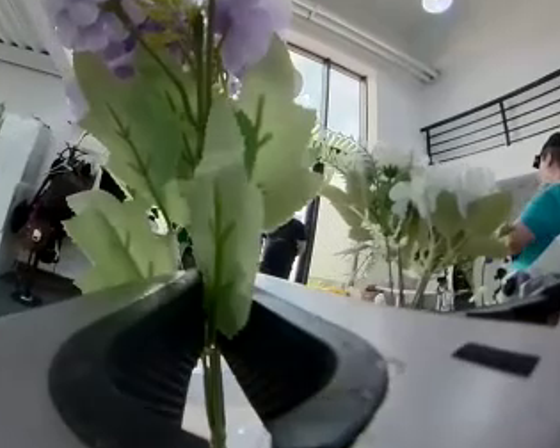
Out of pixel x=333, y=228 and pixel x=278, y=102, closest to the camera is pixel x=278, y=102.
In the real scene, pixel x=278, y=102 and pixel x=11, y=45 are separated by 13.8 ft, point to point.
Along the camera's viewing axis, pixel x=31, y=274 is 6.3 ft out.
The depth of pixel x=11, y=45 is 5.7 ft.
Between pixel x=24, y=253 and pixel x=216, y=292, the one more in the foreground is pixel x=216, y=292.
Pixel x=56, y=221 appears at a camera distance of 5.8 ft.
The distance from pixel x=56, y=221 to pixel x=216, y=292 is 8.1 ft.
